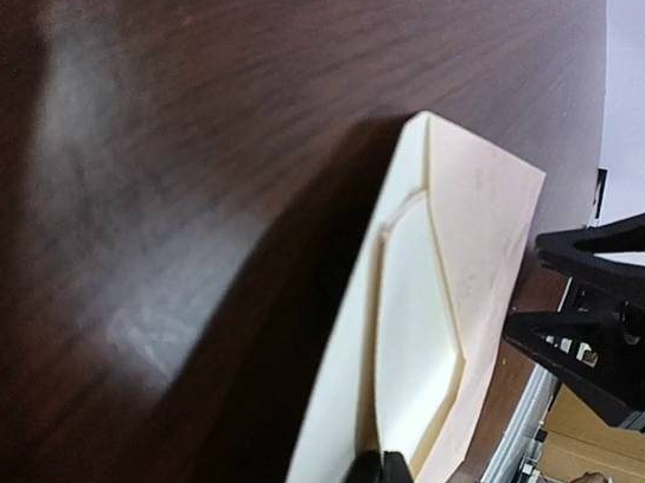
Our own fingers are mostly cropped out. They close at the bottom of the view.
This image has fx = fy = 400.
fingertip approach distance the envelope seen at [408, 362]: 0.020 metres
